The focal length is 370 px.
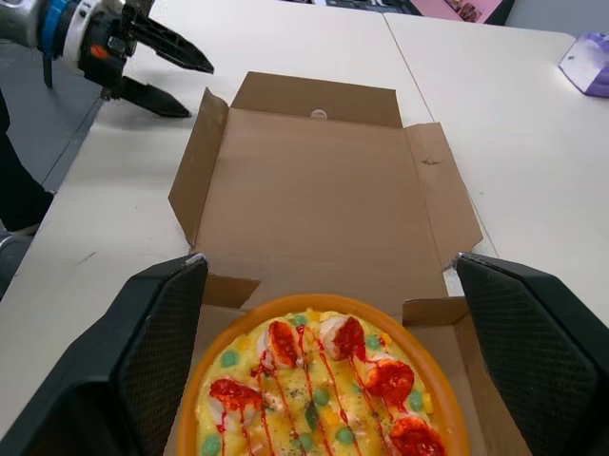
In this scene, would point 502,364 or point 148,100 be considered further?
point 148,100

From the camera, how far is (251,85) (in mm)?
412

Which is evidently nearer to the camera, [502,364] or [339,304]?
[502,364]

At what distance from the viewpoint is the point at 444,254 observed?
322mm

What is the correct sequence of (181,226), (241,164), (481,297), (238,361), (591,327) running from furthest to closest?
(241,164)
(181,226)
(238,361)
(481,297)
(591,327)

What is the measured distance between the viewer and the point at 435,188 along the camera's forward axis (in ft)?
1.196

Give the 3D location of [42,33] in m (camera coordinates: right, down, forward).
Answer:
(-0.215, -0.161, 0.302)

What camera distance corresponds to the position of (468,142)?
0.435 m

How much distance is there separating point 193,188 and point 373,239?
0.526 ft

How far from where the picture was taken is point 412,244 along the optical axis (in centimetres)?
32.8

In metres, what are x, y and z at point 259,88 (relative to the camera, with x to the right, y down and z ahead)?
(-0.052, -0.158, 0.414)

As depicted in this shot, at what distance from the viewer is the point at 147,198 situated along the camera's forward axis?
13.00 inches

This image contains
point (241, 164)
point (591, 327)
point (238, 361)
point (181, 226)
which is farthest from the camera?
point (241, 164)

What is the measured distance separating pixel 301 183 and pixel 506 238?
0.652ft

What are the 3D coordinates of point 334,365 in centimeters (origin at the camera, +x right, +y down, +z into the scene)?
(1.7, 8.1, 22.3)

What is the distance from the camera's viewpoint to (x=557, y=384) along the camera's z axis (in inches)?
2.46

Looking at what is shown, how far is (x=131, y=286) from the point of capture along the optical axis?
72 mm

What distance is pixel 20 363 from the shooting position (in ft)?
0.777

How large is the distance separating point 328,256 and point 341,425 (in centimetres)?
13.6

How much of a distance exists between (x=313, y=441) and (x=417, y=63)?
1.757 ft

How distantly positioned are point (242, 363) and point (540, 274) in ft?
0.606

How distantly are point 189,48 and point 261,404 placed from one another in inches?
12.80
